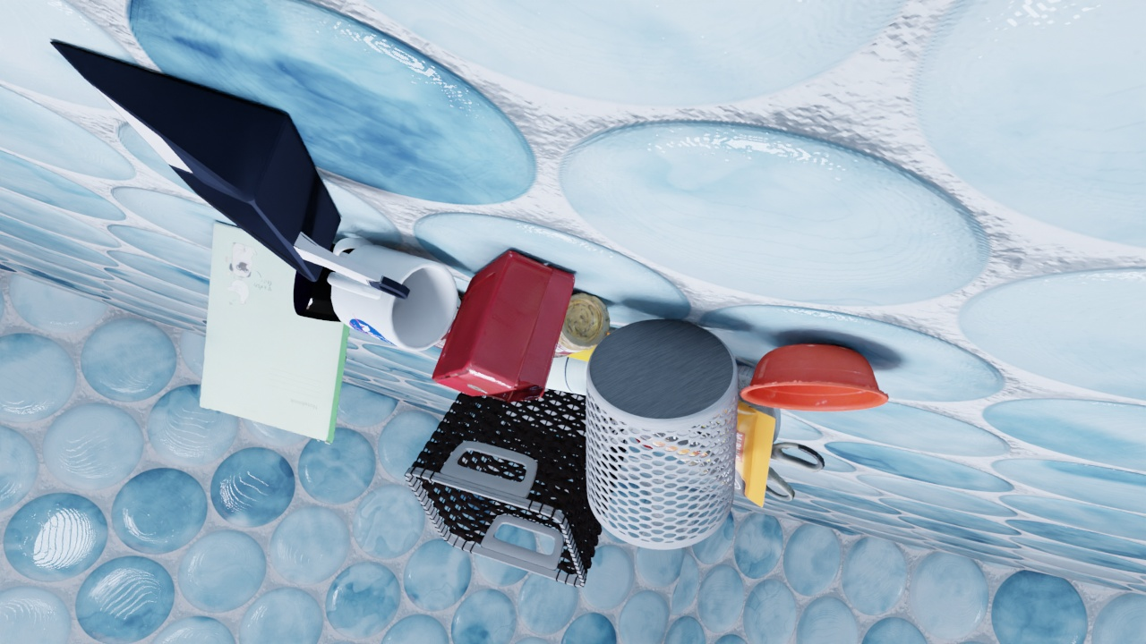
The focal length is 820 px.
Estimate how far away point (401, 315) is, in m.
0.78
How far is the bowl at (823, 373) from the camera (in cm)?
75.6
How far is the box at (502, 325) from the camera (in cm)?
80.0
